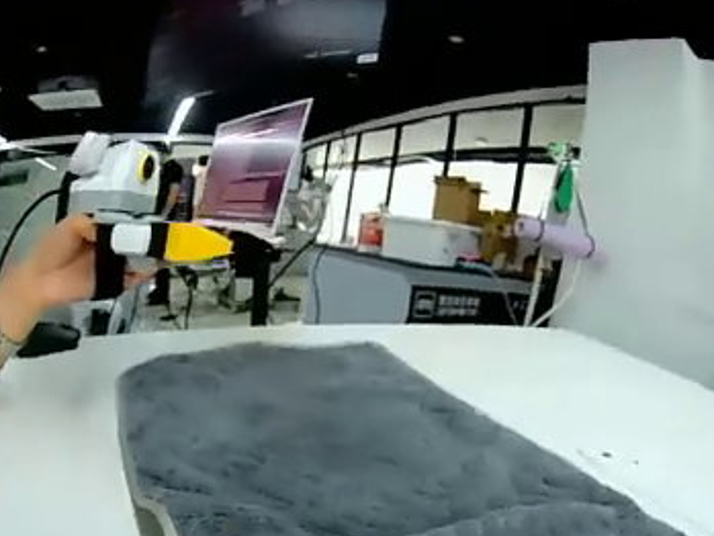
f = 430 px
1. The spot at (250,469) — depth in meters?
0.25
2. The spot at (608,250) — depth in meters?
2.29
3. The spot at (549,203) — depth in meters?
2.21
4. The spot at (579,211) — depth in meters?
2.20
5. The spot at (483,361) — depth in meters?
0.62
